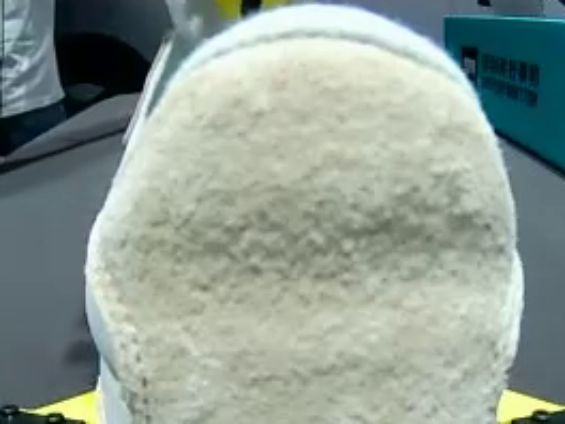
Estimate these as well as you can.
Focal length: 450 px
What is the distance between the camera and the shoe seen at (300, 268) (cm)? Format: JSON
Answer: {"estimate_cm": 5.8}
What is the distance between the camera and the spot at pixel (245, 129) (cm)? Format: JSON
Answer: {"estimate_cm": 5.6}
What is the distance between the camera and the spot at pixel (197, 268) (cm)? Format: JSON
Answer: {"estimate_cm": 5.8}
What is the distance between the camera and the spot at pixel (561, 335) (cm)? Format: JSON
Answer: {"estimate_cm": 16.9}
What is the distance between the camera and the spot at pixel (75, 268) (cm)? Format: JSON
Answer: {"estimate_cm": 24.6}
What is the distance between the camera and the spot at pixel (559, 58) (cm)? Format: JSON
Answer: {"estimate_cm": 34.6}
